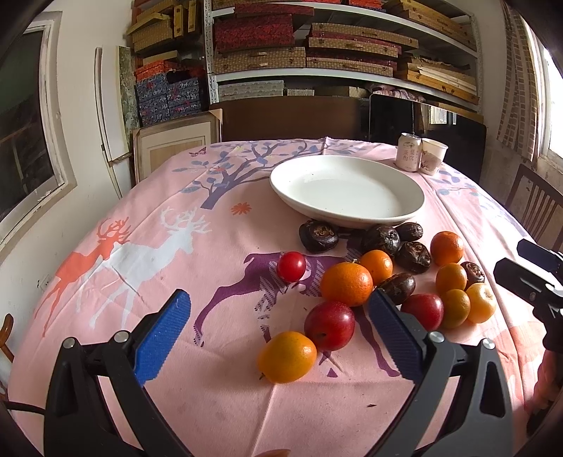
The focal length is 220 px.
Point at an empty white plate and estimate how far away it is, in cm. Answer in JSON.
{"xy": [347, 192], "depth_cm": 35.3}
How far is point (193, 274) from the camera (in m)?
0.223
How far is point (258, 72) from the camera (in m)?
0.993
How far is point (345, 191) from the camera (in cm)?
35.5
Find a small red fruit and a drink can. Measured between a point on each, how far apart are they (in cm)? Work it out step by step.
Small red fruit: at (291, 266), depth ~ 20.2 cm
Drink can: at (407, 152), depth ~ 43.6 cm
Gap in the image plane ~ 37.9 cm
Depth gap = 43.6 - 20.2 = 23.4 cm
Distance = sqrt(gap in the image plane**2 + depth gap**2) = sqrt(37.9**2 + 23.4**2) = 44.5 cm
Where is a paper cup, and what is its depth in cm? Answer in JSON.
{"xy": [434, 155], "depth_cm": 40.6}
